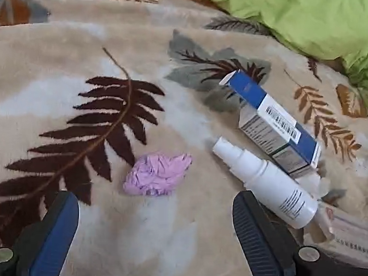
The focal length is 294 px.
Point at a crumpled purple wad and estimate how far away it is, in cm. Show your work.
Position in the image: (157, 174)
Opposite edges: (156, 196), (157, 153)
Size in pixels = sqrt((157 - 156)^2 + (196 - 153)^2) = 43 px
Actual size: about 2.7 cm
Distance from the camera = focal length * actual size / size in pixels = 294 * 2.7 / 43 = 18.5 cm
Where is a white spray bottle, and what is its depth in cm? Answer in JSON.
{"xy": [267, 183], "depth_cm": 20.7}
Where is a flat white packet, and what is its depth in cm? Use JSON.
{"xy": [351, 233], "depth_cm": 21.8}
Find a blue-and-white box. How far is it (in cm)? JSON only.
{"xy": [274, 121], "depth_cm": 23.9}
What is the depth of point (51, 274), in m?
0.081
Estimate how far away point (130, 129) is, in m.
0.204
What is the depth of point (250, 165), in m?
0.214
